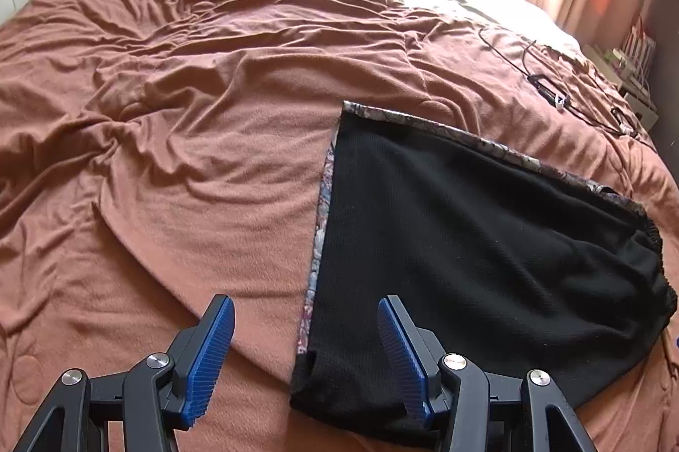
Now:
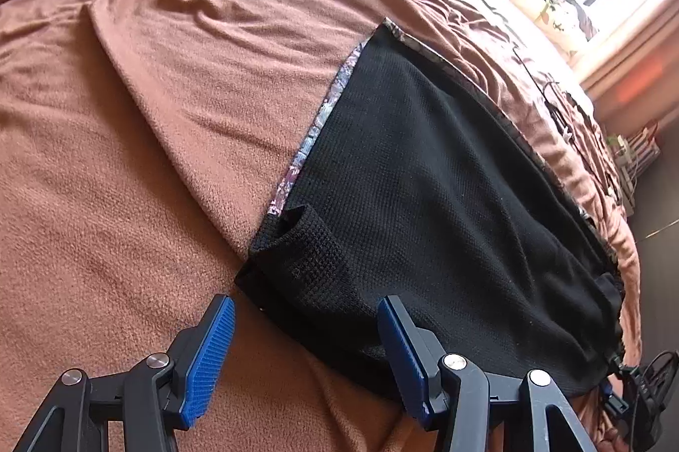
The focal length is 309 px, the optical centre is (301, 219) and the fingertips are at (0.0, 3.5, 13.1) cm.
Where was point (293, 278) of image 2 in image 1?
[320, 402]
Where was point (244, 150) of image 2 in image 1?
[268, 304]
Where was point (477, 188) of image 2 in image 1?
[473, 243]
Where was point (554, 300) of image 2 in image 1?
[578, 299]
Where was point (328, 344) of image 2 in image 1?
[363, 426]
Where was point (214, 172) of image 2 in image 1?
[252, 333]
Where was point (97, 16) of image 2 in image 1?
[108, 218]
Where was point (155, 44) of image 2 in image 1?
[168, 230]
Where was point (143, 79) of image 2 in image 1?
[172, 272]
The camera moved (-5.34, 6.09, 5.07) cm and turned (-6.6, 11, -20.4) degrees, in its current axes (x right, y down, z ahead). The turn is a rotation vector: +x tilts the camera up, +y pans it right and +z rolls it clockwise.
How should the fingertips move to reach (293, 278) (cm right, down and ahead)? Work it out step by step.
In image 1: (320, 402)
Lens distortion: too large to triangulate
Depth ≈ 12.8 cm
Right of the camera = (x - centre x) × depth / focal length = (293 - 301) × 12.8 / 309 = -0.3 cm
Down from the camera = (y - centre y) × depth / focal length = (278 - 219) × 12.8 / 309 = 2.4 cm
From the fingertips = (right, down, depth) - fingertips = (-0.3, 2.4, 12.8) - (0.0, 3.5, 13.1) = (-0.3, -1.1, -0.3) cm
Between the fingers? maybe
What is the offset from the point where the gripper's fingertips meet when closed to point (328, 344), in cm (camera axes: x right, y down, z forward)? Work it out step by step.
In image 1: (363, 426)
Lens distortion: noticeable, but triangulation still works here
Without the rotation = (363, 426) rotated by (6.6, -11, 20.4) degrees = (237, 377)
Disparity in x = 237 - 328 = -91 px
Pixels from centre = 237 - 301 = -64 px
Depth = (focal length × move right - pixels from centre × move ahead) / disparity = (309 × (-5.34) - (-64) × 5.07) / (-91) = (-1650.06 - (-324.48)) / (-91) = -1325.58 / (-91) = 14.6 cm
Right of the camera ≈ 1.4 cm
Down from the camera ≈ 6.3 cm
From the fingertips = (right, down, depth) - fingertips = (1.4, 6.3, 14.6) - (0.0, 3.5, 13.1) = (1.4, 2.8, 1.5) cm
Between the fingers? no
